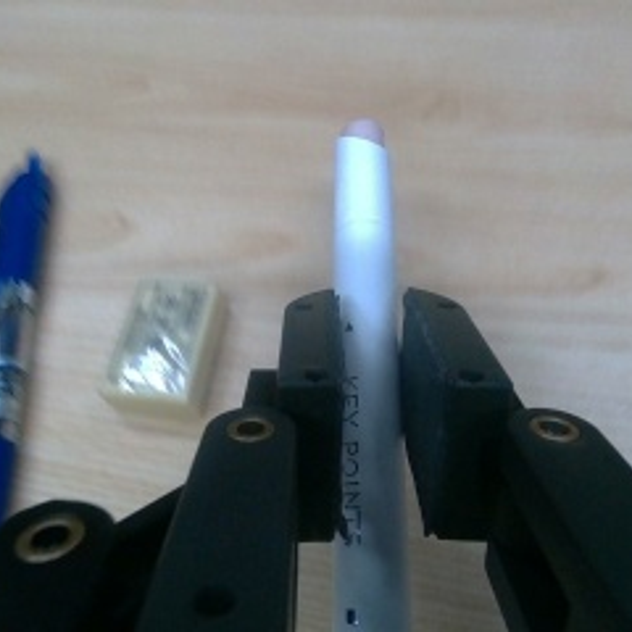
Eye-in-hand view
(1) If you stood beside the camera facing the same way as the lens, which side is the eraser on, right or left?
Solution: left
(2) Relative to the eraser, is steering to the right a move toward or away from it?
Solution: away from
